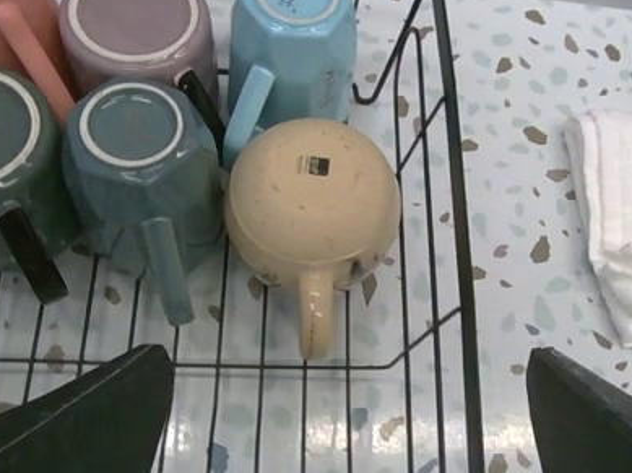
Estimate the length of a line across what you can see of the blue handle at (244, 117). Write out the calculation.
Real size ≈ 6.3 cm
Endpoints: (224, 167), (264, 69)
Apparent size = √((264 − 224)² + (167 − 69)²) = 106 px
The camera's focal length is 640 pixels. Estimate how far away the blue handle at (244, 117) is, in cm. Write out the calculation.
Depth = focal length × real size / apparent size = 640 × 6.3 / 106 = 38.0 cm
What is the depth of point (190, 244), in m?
0.354
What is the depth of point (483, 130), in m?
0.509
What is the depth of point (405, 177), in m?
0.478
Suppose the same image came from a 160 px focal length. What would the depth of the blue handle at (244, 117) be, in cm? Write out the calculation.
Depth = focal length × real size / apparent size = 160 × 6.3 / 106 = 9.5 cm
